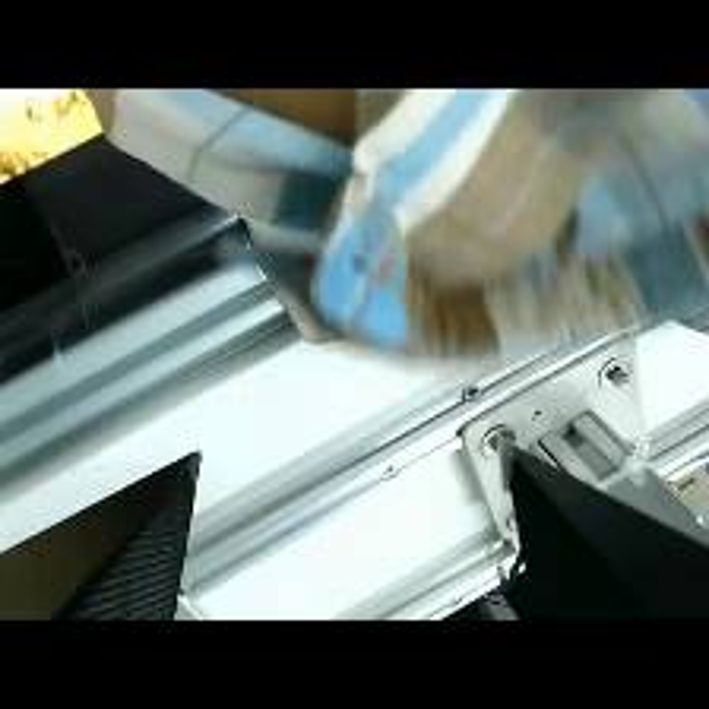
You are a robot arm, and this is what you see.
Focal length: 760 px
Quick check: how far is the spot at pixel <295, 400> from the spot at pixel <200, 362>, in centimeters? Approx. 4.6 centimetres.
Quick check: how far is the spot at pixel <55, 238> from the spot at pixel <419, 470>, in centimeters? Approx. 19.4 centimetres.
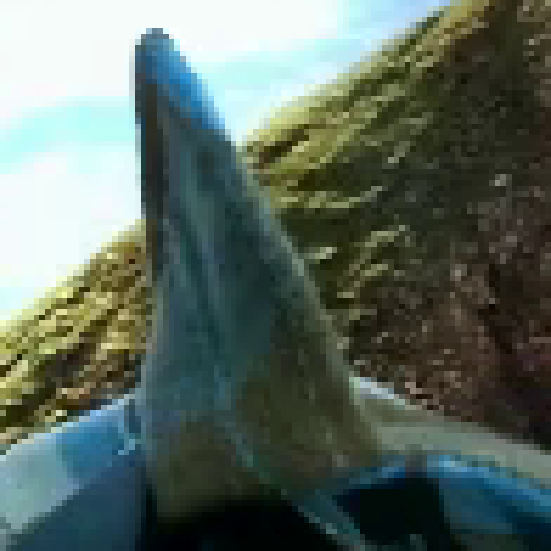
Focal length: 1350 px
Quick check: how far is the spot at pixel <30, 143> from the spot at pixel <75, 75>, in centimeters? Approx. 3.5 centimetres.
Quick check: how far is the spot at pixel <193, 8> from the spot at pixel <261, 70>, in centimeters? Approx. 4.0 centimetres.
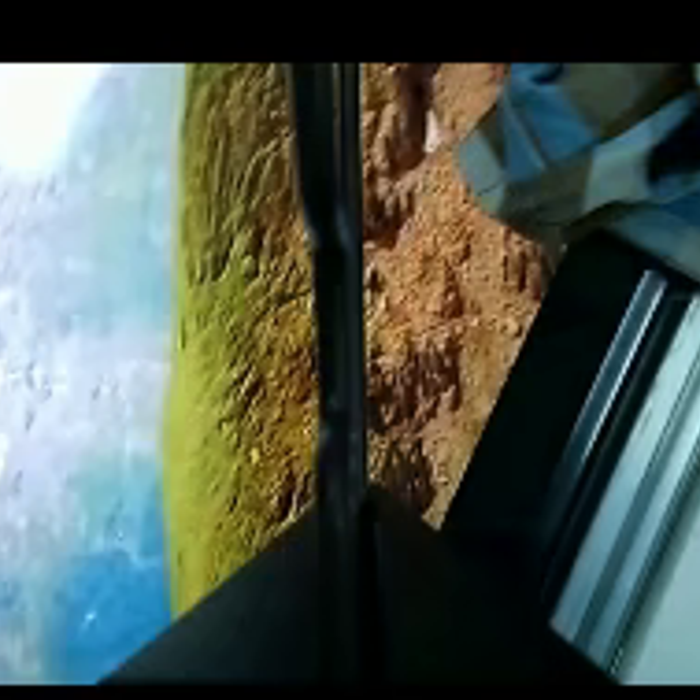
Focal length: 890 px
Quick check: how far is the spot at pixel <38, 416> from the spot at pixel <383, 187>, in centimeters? Approx. 18.6 centimetres.
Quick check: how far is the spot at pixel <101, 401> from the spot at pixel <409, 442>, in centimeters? Approx. 13.9 centimetres.
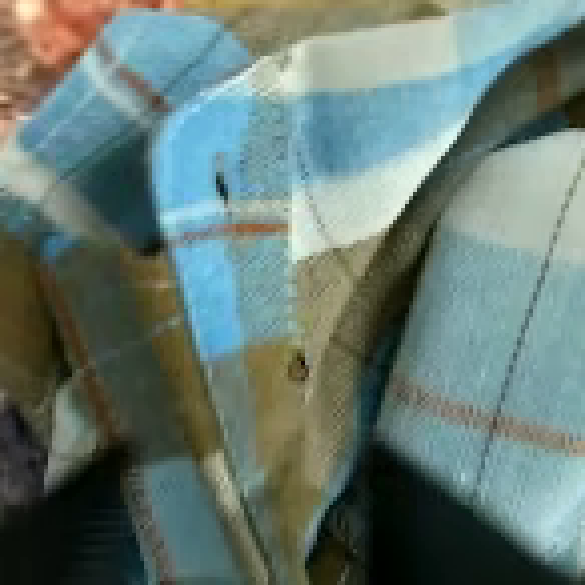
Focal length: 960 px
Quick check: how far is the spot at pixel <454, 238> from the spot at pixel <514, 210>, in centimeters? Approx. 1.3 centimetres.
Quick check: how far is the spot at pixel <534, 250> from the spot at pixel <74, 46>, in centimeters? Approx. 9.9 centimetres.
